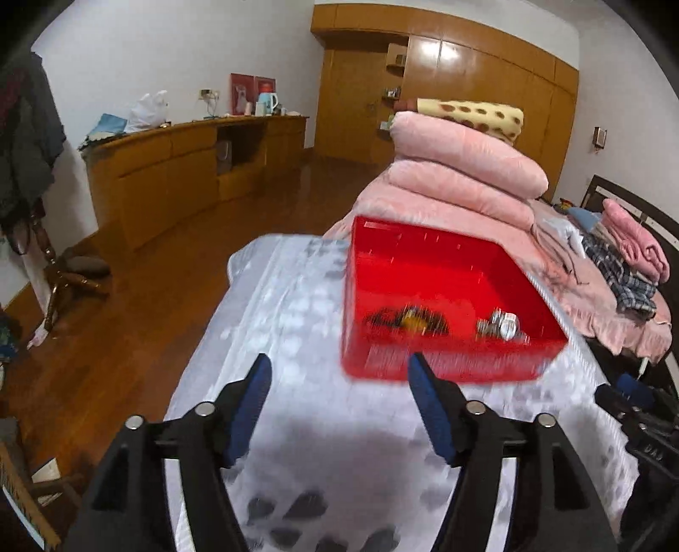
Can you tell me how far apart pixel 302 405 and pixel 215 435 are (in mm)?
150

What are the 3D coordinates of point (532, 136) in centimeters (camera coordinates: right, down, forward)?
(242.1, -191.5, 217.1)

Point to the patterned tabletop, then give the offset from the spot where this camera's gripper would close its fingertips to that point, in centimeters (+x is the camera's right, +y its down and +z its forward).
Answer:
(276,322), offset (-6.8, 0.1, 14.3)

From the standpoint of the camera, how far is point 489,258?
0.387 m

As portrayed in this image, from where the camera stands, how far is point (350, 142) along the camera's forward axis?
11.352ft

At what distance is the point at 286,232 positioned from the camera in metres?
1.489

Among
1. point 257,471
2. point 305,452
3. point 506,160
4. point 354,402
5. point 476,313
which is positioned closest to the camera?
point 257,471

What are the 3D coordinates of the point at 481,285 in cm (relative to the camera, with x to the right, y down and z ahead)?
(23.5, -0.6, 38.7)

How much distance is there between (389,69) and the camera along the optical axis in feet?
8.519

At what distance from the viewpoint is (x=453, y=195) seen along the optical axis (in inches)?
33.99

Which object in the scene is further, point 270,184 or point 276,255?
point 270,184

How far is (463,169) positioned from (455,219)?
0.218 metres

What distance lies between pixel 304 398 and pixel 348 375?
0.045 m

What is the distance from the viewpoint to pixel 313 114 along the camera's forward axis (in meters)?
3.289

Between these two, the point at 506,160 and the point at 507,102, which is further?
the point at 507,102

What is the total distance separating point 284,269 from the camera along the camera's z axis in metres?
0.352

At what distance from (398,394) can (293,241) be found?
0.292 metres

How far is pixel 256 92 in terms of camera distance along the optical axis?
2.018m
